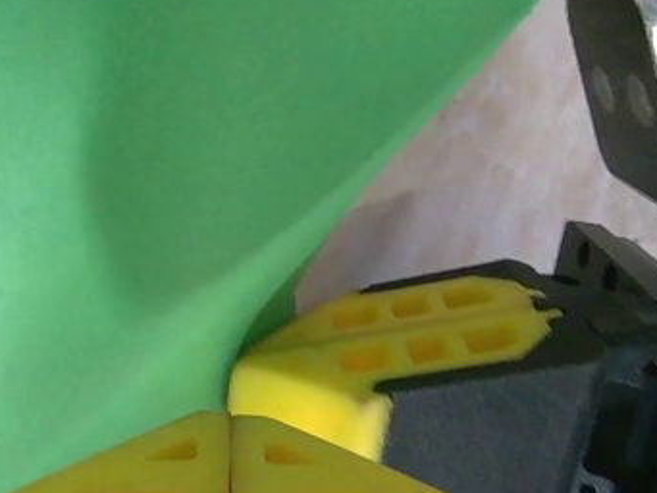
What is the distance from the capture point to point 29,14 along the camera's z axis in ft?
0.285

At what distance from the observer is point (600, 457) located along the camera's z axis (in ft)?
0.480

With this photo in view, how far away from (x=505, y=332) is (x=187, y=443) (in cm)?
8.0

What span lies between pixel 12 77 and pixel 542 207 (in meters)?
0.242

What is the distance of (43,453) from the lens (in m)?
0.116

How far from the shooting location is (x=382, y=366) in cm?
14.2

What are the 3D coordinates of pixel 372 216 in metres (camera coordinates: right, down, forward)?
(0.011, -0.008, 0.195)

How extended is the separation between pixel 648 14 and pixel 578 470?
7.8cm

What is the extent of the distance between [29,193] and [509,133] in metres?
0.188

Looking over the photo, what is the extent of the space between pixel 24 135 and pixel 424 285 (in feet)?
0.330

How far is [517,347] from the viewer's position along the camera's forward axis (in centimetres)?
14.1

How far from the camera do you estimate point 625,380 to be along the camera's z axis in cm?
13.8

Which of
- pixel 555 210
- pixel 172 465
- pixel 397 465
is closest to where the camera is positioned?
pixel 172 465

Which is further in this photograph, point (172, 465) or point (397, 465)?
point (397, 465)

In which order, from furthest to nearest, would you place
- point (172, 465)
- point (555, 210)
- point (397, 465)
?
point (555, 210) → point (397, 465) → point (172, 465)

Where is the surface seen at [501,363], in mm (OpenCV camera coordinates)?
(29, 20, 136)

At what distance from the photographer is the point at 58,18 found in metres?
0.090

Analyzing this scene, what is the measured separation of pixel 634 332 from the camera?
0.461ft

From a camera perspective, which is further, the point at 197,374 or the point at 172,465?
the point at 197,374

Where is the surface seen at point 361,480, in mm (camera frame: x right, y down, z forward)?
(3, 23, 77)

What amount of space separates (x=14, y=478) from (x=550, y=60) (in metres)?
0.224

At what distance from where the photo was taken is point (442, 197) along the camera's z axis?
0.738 ft
